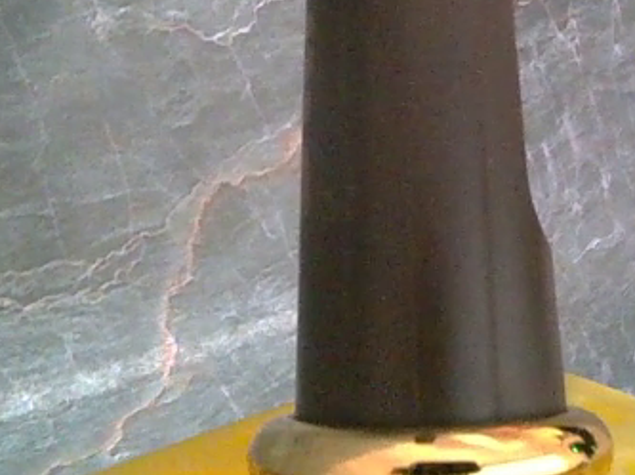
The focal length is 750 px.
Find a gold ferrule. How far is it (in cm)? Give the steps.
Location: (306, 464)
Endpoints: (250, 464), (611, 455)
Size in pixels = √((611 − 250)² + (464 − 455)²) = 361 px
Real size ≈ 2.9 cm
Distance = focal length × real size / size in pixels = 750 × 2.9 / 361 = 6.0 cm
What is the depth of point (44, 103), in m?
0.140
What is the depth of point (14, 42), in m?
0.136
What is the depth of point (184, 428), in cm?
16.5
